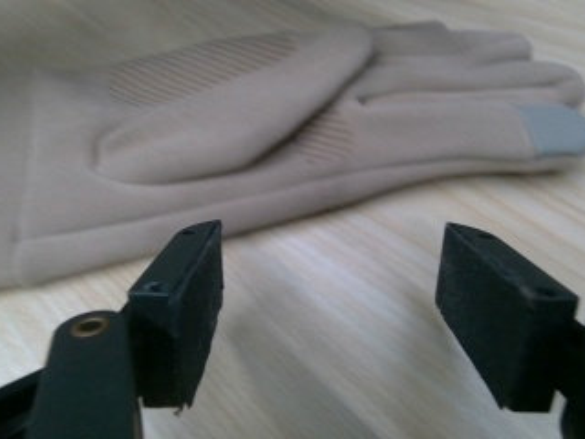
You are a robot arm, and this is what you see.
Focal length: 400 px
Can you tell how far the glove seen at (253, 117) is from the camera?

13.1 centimeters

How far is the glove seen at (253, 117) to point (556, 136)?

10.1 centimeters

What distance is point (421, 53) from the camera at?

15.7 centimeters

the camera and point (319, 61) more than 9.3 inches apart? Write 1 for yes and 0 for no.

0

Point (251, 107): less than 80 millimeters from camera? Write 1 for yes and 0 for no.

0

